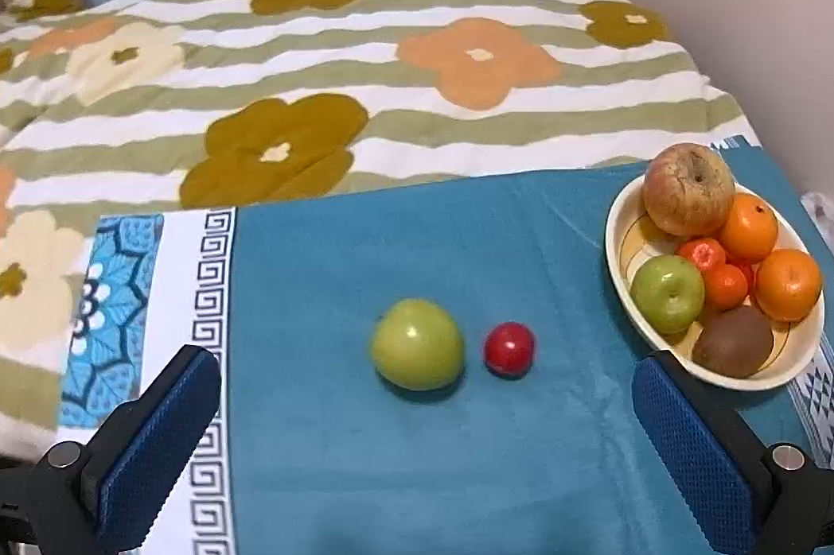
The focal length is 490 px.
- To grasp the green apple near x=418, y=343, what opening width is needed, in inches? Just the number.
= 2.1
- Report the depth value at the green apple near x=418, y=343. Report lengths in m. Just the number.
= 0.255
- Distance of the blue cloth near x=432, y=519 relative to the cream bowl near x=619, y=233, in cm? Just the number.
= 23.6
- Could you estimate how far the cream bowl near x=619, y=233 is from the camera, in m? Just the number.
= 0.345
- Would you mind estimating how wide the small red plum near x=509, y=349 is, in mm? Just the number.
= 31
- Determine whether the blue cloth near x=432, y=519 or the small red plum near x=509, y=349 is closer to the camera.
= blue cloth
